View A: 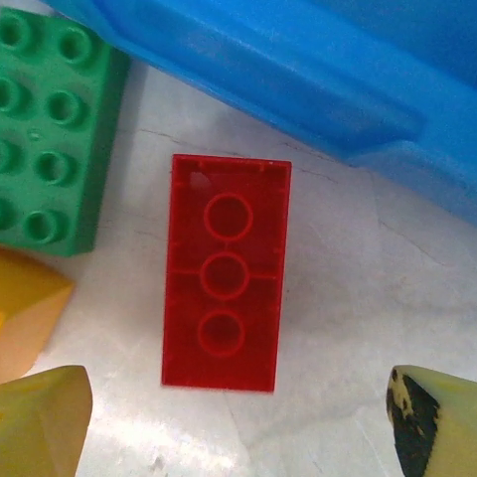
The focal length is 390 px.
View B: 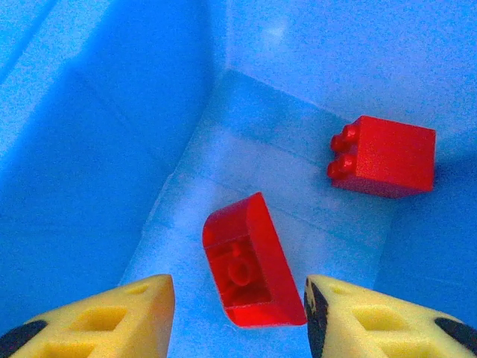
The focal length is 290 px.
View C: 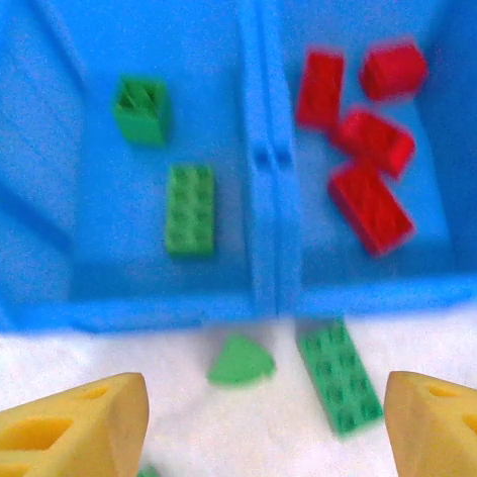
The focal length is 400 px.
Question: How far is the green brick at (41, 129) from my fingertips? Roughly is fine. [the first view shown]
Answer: The Euclidean distance from the gripper fingertips to the green brick at (41, 129) is 9 cm.

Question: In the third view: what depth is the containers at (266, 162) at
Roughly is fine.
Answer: The photo places the containers at (266, 162) at a depth of 19 cm.

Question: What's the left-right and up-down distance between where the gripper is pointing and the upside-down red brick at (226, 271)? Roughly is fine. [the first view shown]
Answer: The gripper is lined up with the upside-down red brick at (226, 271) once it moves 0 cm left and 2 cm up.

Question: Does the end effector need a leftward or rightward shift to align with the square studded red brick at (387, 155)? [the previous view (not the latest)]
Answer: Horizontally, the square studded red brick at (387, 155) is offset from the gripper to the right.

